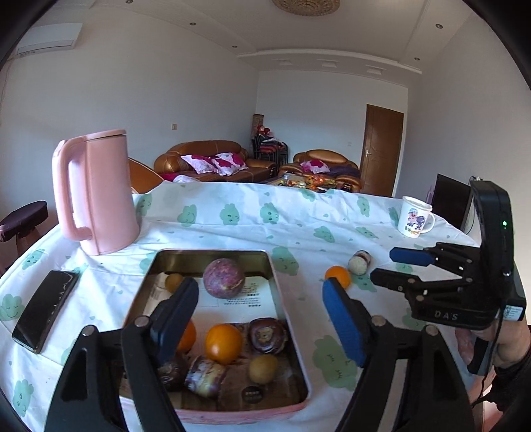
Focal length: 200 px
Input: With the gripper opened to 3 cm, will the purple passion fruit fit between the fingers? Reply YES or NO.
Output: NO
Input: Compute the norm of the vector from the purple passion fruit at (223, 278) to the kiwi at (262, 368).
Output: Around 10.7 cm.
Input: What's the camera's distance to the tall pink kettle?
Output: I'd say 25.6 cm.
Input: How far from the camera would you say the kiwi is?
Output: 13.8 cm.
